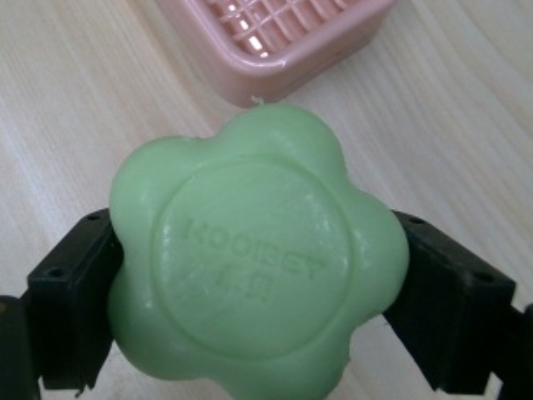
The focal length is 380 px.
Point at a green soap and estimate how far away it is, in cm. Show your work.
Position in the image: (266, 254)
Edges: (125, 255), (408, 259)
Span in the image = sqrt((408 - 125)^2 + (259 - 255)^2) = 283 px
True span: about 5.6 cm
Depth = focal length * true span / span in the image = 380 * 5.6 / 283 = 7.5 cm
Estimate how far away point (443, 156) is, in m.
0.168
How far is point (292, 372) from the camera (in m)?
0.069
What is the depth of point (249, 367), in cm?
7.0
